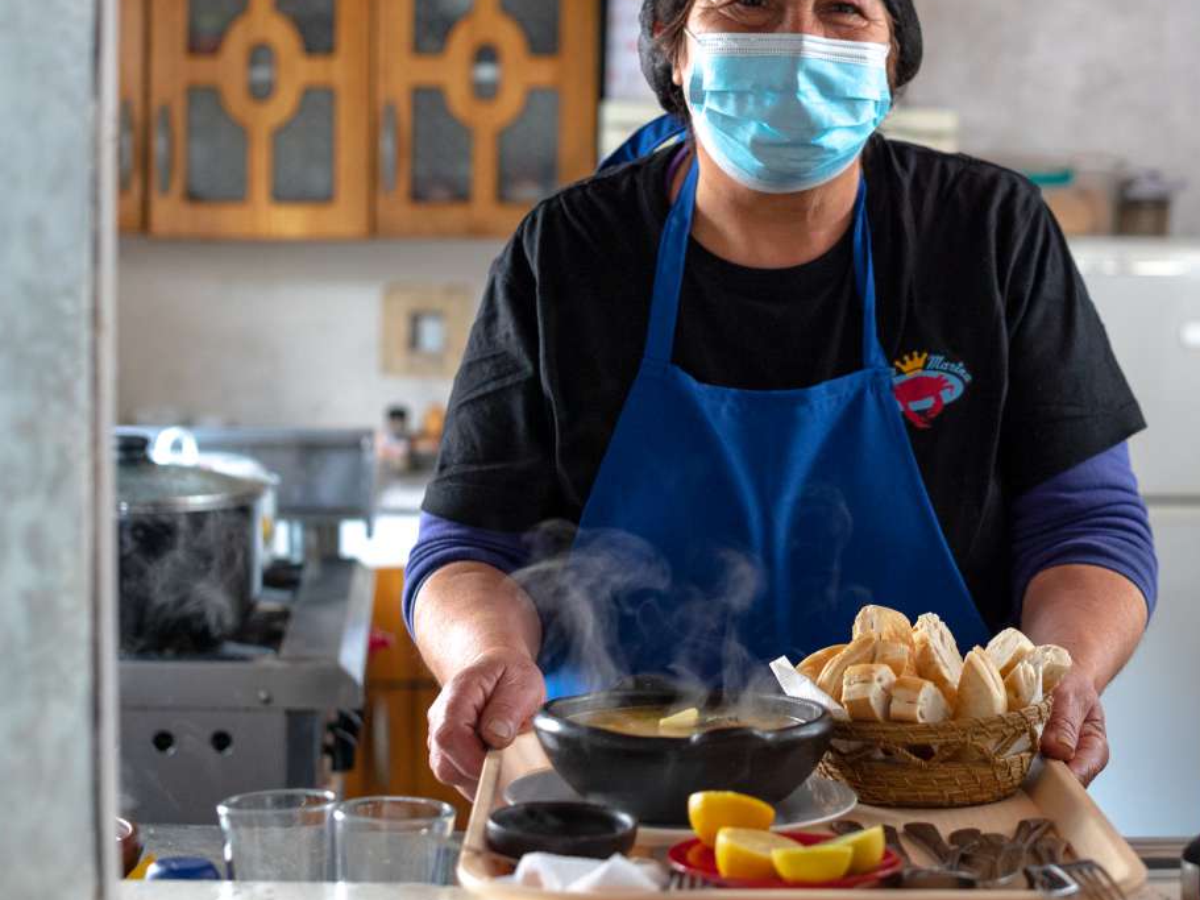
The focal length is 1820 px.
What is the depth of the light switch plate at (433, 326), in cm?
466.8
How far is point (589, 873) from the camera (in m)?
0.946
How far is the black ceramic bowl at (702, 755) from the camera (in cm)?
114.2
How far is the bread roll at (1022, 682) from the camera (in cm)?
129.3
